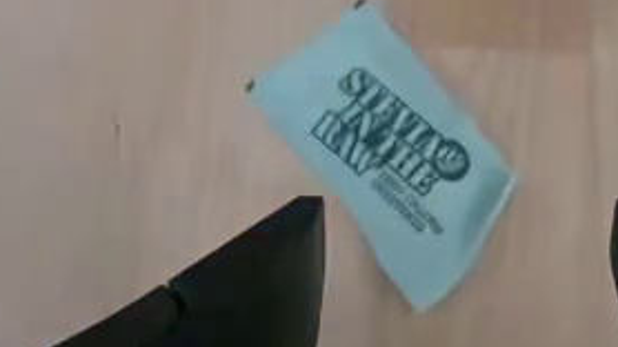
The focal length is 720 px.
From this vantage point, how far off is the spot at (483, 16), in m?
0.161 m.
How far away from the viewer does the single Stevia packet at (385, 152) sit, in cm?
15.4 cm.
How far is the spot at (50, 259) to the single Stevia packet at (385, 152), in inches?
2.9 in.
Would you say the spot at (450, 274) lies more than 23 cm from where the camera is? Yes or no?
No.
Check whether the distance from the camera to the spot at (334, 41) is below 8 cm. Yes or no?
No.
